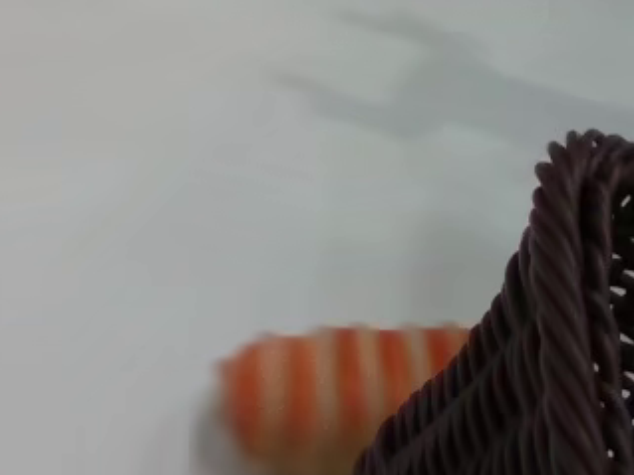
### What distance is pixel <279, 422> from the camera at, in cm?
It's 48.8 cm away.

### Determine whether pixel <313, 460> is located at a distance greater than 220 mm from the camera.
yes

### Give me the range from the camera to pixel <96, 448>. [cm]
Pixel <96, 448> sits about 52.4 cm away.

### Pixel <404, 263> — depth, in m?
I'd say 0.611 m.

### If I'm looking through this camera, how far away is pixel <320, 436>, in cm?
It's 48.6 cm away.

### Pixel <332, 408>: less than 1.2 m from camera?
yes

